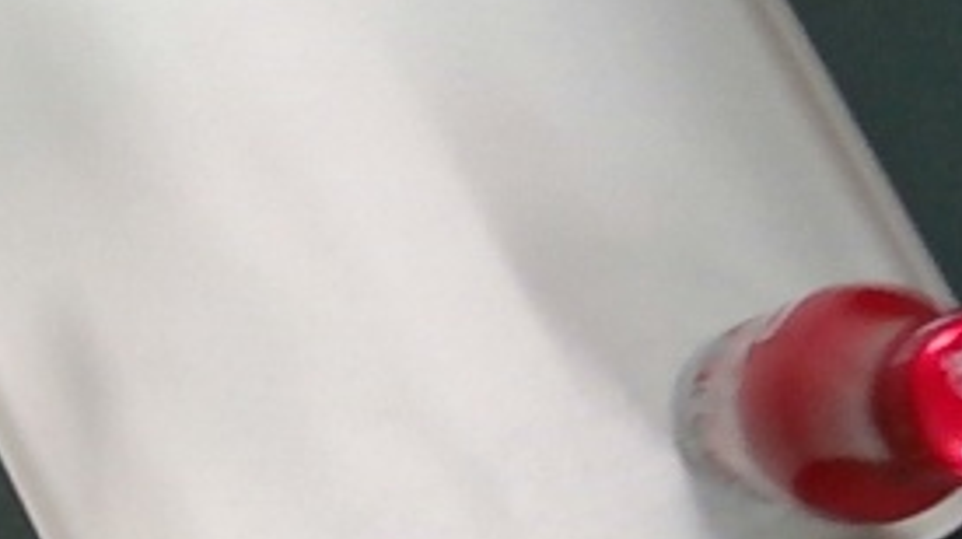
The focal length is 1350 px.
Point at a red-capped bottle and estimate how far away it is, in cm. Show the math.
Pixel: (858, 404)
Opposite edges: (879, 288), (879, 519)
Size in the image = 519 - 288 = 231 px
Actual size ~ 4.8 cm
Distance = focal length * actual size / size in the image = 1350 * 4.8 / 231 = 28.1 cm
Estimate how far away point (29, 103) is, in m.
0.427
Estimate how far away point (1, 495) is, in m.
0.425
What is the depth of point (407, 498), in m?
0.412
